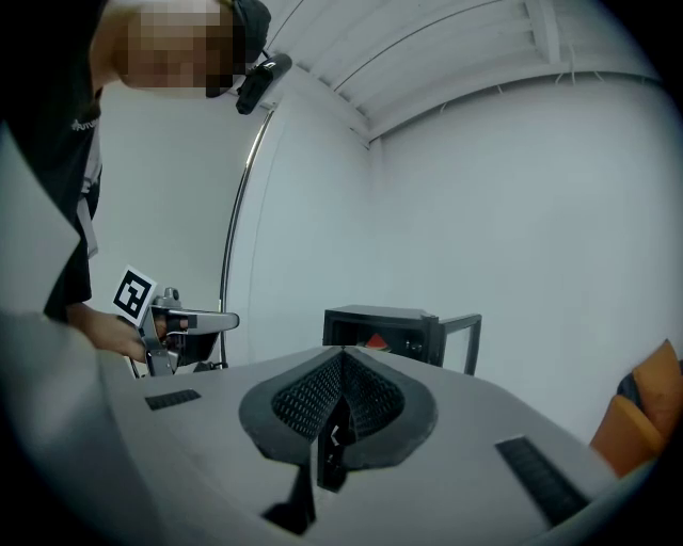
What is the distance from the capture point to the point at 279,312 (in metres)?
0.821

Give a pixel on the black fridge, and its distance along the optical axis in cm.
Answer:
[411, 317], 48.2 cm

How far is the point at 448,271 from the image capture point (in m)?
0.956

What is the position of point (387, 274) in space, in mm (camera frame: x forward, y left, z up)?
(1244, -352, -21)

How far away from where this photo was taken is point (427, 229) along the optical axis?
3.515ft

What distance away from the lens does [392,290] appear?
120.7 centimetres

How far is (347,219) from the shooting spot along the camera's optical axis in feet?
3.916

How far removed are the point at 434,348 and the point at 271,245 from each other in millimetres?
848

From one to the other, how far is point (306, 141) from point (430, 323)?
134.6 centimetres

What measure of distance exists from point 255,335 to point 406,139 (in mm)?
1949

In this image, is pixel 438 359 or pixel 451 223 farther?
pixel 451 223

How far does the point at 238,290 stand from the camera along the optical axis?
68.9 centimetres

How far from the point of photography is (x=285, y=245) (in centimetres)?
86.8

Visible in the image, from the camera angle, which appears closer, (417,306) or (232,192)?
(232,192)

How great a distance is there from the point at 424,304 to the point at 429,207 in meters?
0.711

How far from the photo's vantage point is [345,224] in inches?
46.14

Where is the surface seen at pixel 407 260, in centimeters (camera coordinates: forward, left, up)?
(115.7, -47.7, 8.4)

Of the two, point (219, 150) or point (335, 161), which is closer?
point (219, 150)
